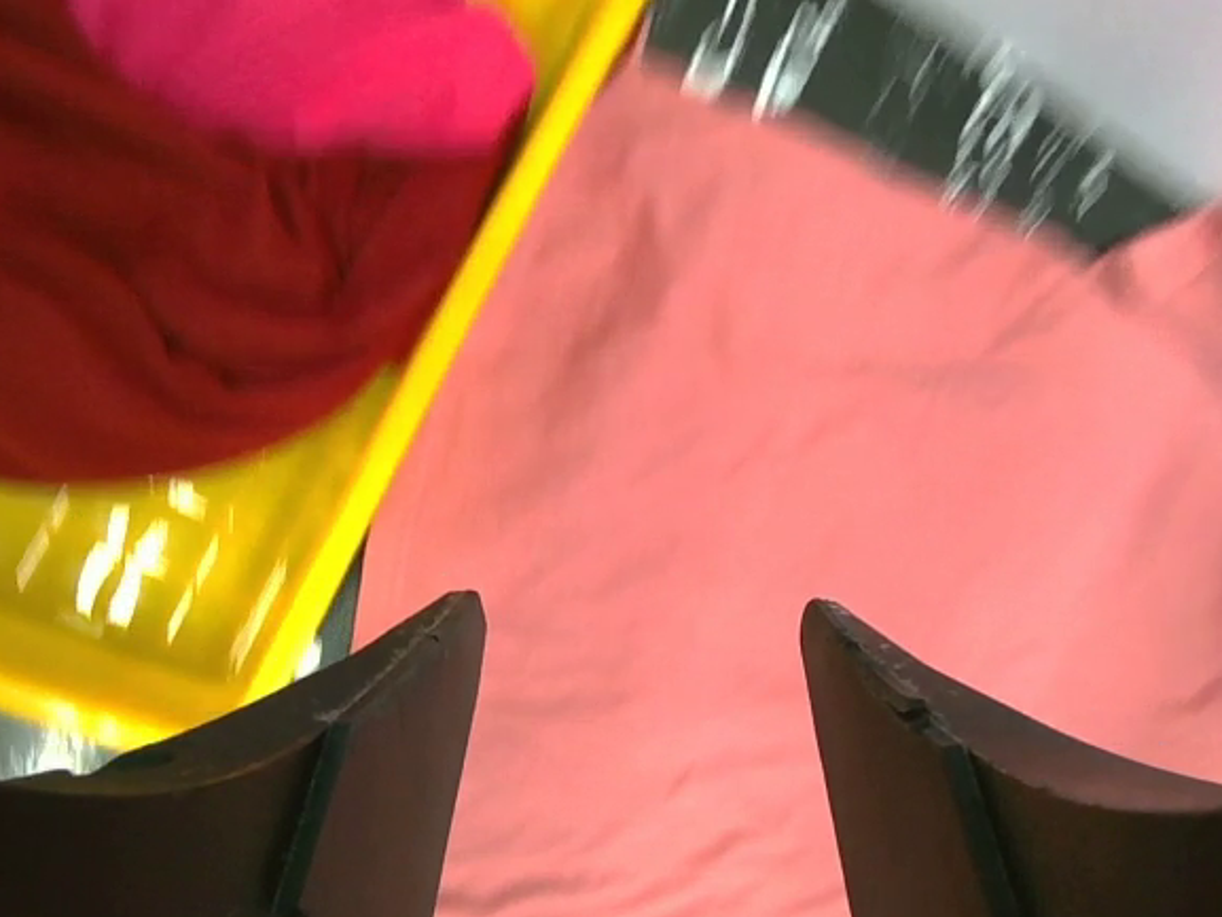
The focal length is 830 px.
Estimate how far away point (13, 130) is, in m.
0.246
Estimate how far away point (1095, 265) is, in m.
0.506
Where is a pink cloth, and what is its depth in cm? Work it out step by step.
Pixel: (308, 75)
Endpoints: (126, 76), (532, 76)
Size in the image = 532 - 126 = 406 px
Real size ≈ 13.8 cm
Depth = focal length × real size / size in the image = 830 × 13.8 / 406 = 28.2 cm
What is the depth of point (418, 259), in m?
0.308
